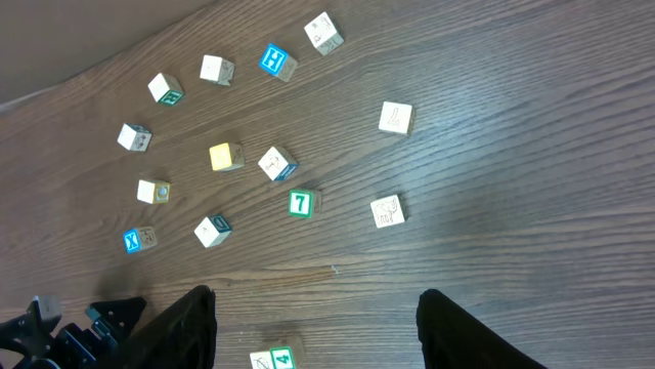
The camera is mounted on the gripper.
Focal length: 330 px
If the blue-topped cube at column 278, row 63 and the teal-topped cube at column 165, row 86 are sorted by x with reverse=True, which ends up last, the teal-topped cube at column 165, row 86 or the blue-topped cube at column 278, row 63?
the teal-topped cube

To start with the leftmost of the two items in the image, which should the arm pick up, the blue-topped cube at column 278, row 63 or the teal-topped cube at column 165, row 86?
the teal-topped cube

